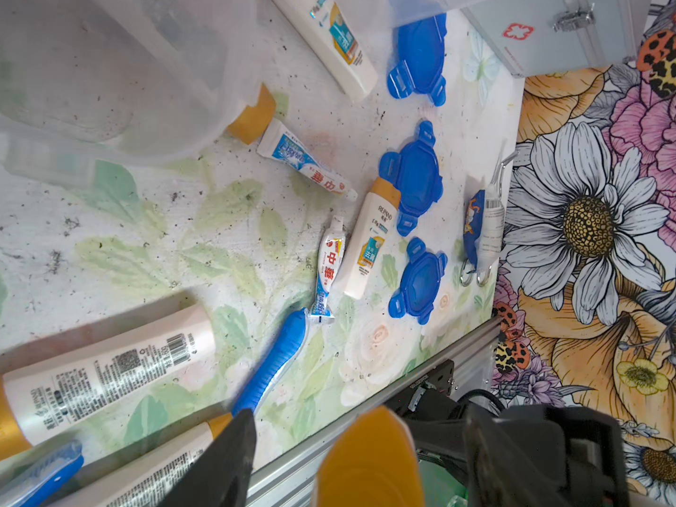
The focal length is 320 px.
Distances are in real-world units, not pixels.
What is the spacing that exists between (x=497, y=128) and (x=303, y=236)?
0.394 metres

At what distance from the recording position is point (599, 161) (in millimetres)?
509

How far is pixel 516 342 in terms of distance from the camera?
2.150ft

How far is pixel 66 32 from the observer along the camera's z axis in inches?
6.80

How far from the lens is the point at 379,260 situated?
0.366 meters

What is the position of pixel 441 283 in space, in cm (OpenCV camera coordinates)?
(15.6, 4.1, 46.7)

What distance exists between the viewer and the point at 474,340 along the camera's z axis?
588 mm

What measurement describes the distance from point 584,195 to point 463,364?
0.359m

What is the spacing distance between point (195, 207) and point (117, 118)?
2.47 inches

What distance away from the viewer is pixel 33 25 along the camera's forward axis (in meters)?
0.165

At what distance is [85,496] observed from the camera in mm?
210

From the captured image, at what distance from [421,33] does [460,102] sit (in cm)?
11.9

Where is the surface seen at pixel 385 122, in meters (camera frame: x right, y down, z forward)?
(0.051, -0.130, 0.329)

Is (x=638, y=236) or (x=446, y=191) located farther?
(x=638, y=236)

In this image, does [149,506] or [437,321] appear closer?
[149,506]

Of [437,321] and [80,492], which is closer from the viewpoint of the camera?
[80,492]

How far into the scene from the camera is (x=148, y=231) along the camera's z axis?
213mm
